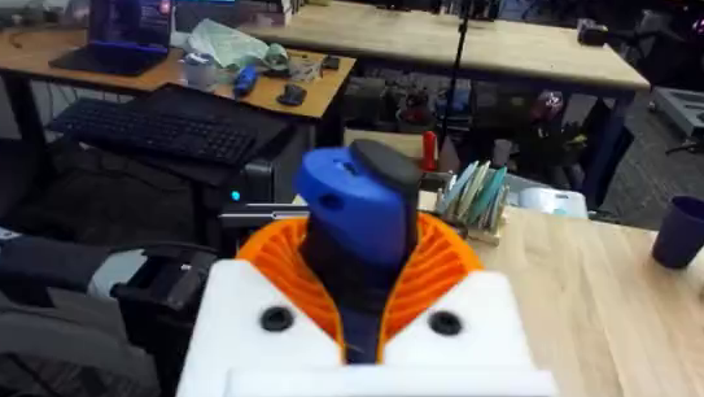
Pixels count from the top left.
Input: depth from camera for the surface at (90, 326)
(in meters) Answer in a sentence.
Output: I'd say 0.40 meters.
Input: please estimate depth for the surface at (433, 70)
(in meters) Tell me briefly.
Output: Close to 2.04 meters.
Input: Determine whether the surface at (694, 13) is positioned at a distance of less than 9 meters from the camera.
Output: yes
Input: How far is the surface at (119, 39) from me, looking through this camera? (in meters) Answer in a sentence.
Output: That's 1.84 meters.
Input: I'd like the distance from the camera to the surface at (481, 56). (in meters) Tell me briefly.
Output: Looks like 2.10 meters.
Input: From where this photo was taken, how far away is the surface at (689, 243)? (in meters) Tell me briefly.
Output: Close to 0.74 meters.
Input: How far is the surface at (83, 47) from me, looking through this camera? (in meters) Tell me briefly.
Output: Roughly 1.80 meters from the viewpoint.
